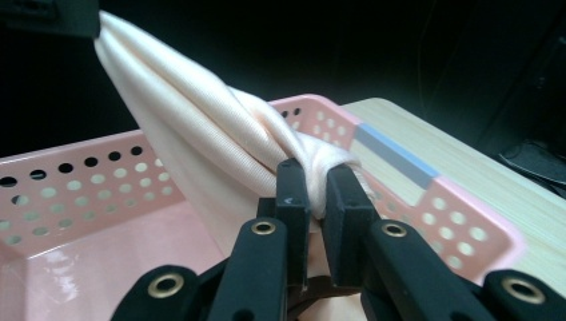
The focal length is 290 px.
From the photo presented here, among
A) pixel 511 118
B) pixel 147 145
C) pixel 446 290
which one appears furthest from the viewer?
pixel 511 118

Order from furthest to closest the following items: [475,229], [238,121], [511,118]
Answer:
1. [511,118]
2. [475,229]
3. [238,121]

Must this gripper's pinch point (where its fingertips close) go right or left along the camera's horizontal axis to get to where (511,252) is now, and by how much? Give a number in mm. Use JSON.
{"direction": "right", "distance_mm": 122}

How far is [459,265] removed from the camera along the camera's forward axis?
20.3cm

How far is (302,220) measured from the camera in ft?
0.24

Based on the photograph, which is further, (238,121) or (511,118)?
(511,118)

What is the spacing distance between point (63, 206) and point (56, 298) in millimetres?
62

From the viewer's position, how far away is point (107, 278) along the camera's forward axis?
209 mm

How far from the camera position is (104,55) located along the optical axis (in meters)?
0.16

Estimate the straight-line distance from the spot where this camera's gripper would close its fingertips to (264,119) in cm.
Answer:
2.9

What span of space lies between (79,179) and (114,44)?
10.5 cm

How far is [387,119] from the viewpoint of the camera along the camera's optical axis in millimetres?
452

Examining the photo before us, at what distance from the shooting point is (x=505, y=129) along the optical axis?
4.559 ft

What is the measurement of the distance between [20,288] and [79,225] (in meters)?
0.05

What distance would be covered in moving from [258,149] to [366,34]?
1336mm

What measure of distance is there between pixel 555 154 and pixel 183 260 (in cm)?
236.1

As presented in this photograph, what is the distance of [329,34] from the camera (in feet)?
3.76

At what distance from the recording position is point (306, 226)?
0.244 ft

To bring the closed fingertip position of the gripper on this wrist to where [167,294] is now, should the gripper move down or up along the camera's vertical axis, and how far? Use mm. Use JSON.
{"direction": "down", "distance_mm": 17}

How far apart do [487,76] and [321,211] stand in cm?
149.4

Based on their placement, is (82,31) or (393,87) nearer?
(82,31)

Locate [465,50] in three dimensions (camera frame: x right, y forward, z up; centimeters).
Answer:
(76.8, 121.2, 46.3)

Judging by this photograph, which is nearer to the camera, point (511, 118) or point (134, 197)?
point (134, 197)

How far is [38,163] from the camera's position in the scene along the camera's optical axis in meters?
0.19

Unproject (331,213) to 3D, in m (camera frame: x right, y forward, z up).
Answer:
(0.014, 0.083, -0.015)

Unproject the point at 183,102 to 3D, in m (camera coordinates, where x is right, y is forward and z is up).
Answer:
(-0.044, 0.127, 0.025)

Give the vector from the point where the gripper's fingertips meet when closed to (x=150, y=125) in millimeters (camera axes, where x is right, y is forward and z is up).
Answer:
(-72, 25, 23)
